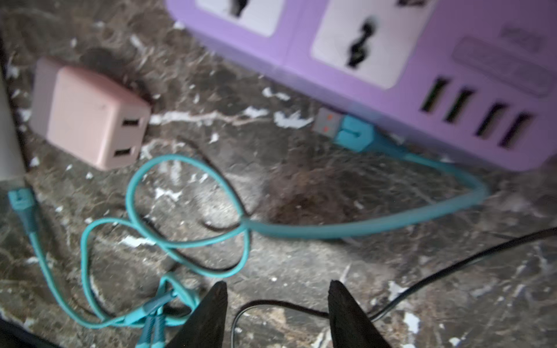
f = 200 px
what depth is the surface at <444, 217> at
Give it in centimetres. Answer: 11.0 cm.
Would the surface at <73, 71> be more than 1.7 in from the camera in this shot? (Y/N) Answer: Y.
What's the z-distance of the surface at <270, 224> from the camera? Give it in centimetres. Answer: 12.6 cm.
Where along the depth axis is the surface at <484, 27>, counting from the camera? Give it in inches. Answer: 2.6 in.
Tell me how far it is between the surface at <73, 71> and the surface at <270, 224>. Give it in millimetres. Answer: 128 mm.
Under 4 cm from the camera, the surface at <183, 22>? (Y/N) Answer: N.
